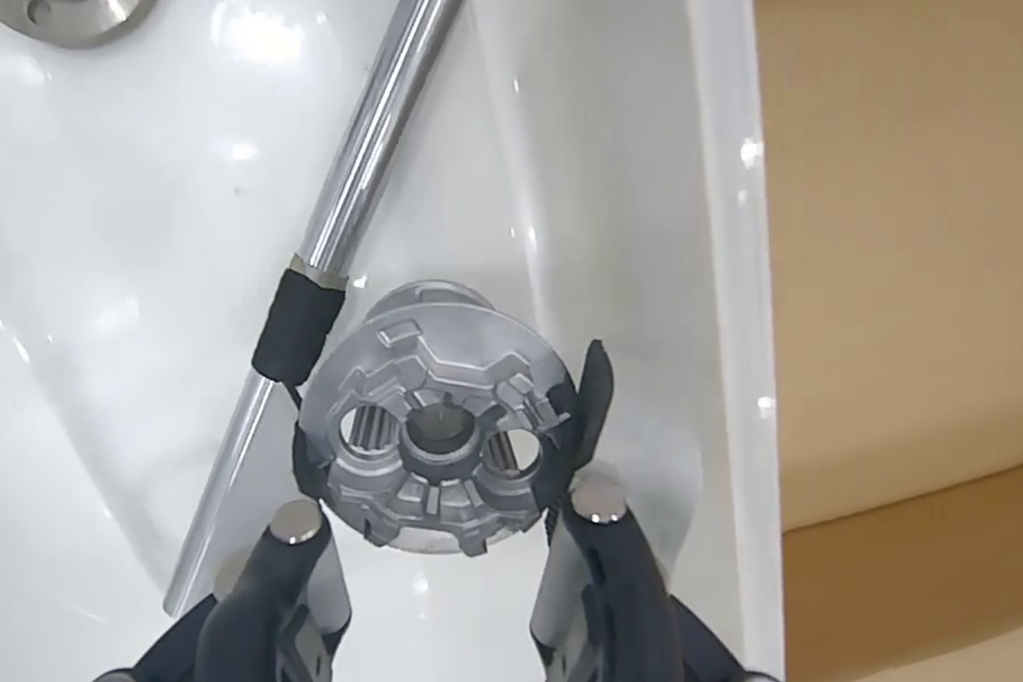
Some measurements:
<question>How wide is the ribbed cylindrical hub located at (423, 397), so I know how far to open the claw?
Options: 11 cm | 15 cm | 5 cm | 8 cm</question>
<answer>5 cm</answer>
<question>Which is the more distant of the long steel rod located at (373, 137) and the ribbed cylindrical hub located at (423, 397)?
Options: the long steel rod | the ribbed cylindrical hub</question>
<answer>the long steel rod</answer>
